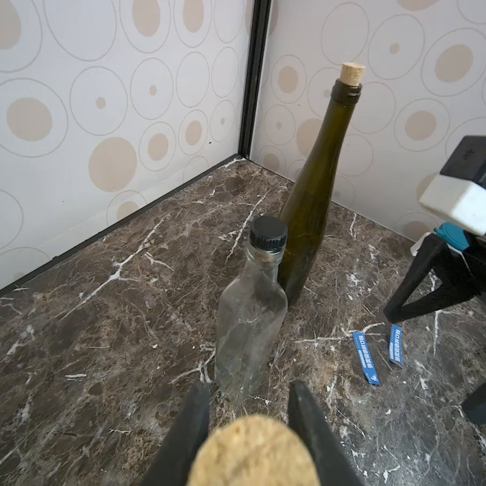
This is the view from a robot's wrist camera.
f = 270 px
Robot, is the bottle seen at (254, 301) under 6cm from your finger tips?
no

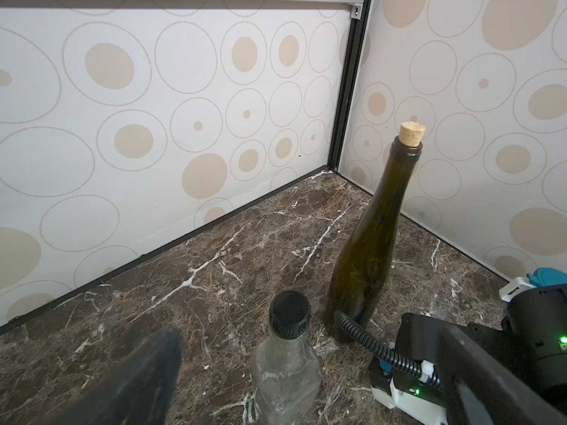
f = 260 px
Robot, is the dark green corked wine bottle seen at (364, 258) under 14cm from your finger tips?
no

